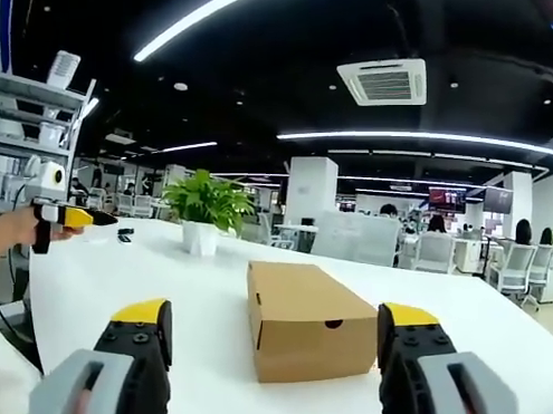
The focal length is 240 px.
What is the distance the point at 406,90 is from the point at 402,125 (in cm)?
130.6

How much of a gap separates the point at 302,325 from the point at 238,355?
0.409 ft

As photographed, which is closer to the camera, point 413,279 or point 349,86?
point 413,279

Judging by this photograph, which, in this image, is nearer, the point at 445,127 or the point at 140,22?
the point at 140,22

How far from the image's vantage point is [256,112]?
146.97 inches

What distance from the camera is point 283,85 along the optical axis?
287.7 centimetres

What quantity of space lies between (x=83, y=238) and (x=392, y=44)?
280.8cm

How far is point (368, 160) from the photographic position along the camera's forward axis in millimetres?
5344

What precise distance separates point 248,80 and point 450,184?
5514 mm

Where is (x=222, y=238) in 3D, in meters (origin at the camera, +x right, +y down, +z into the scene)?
(-0.330, 0.195, 1.425)

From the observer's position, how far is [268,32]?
1.91 meters

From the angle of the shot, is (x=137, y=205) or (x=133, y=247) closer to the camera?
(x=133, y=247)

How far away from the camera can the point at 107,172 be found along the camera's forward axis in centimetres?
487.0

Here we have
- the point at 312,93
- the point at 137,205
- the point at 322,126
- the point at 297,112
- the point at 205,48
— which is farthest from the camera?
the point at 137,205

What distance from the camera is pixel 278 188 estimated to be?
5.55 meters

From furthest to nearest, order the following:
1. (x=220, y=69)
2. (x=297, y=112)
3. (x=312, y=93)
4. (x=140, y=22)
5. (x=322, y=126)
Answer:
(x=322, y=126) → (x=297, y=112) → (x=312, y=93) → (x=220, y=69) → (x=140, y=22)

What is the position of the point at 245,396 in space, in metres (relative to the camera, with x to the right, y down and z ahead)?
(-0.032, 0.211, 0.196)

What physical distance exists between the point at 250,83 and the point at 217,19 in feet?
3.97

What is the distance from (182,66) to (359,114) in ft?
8.80

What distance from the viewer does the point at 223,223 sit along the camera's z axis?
2.857 feet

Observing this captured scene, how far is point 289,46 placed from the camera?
2089 mm

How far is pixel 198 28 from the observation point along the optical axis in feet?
5.99

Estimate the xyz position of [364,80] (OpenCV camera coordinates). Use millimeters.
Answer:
(991, -1381, 2201)
